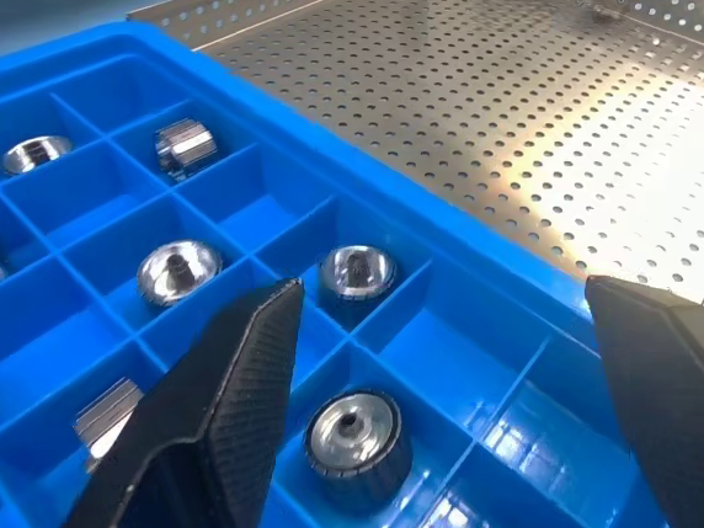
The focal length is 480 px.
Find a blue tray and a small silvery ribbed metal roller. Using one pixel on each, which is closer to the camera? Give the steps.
Blue tray: at (480, 346), depth ≈ 20.8 cm
Small silvery ribbed metal roller: at (357, 444), depth ≈ 15.8 cm
Comparison: 15.8 < 20.8
Answer: small silvery ribbed metal roller
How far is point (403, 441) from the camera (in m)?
0.161
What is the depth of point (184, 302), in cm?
18.1
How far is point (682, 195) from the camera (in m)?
0.301
